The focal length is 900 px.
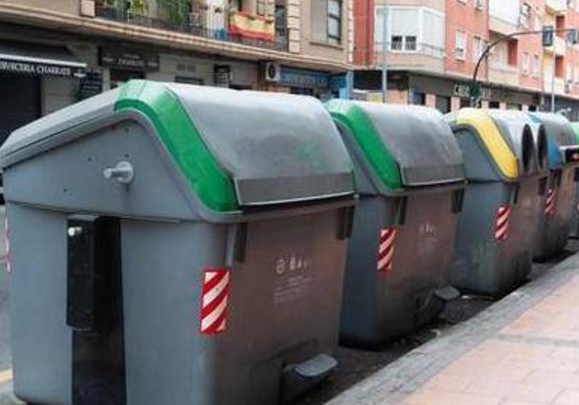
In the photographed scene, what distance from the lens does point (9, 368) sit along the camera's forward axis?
6082 millimetres

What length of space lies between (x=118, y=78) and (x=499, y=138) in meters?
19.2

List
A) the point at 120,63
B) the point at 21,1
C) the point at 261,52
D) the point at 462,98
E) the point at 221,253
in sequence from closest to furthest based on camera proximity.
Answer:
the point at 221,253 < the point at 21,1 < the point at 120,63 < the point at 261,52 < the point at 462,98

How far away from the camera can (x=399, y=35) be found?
42.8m

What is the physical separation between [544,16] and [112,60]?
45.7 meters

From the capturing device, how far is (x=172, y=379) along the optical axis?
14.8 feet

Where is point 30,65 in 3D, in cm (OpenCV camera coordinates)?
(-621, -330, 2160)

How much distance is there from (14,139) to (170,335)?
4.80ft

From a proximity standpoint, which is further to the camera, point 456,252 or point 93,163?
point 456,252

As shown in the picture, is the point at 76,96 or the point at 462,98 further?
the point at 462,98

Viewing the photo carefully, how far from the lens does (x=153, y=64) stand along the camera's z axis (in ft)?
87.2

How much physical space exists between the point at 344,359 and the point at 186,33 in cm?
2119

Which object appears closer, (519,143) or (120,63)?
(519,143)

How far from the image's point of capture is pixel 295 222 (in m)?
4.91

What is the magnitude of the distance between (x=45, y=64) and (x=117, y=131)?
18.5 m

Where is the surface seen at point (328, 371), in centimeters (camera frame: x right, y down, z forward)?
(23, 99, 527)

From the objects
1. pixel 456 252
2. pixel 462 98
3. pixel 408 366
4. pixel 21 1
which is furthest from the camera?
pixel 462 98

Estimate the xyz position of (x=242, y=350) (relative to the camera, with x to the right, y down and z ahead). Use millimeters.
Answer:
(-241, 759, 4629)

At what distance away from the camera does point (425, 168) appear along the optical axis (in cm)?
669

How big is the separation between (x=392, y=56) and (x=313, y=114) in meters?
38.1

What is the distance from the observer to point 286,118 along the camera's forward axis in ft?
16.8

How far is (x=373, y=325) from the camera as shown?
21.1 feet

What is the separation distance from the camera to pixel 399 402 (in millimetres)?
5010
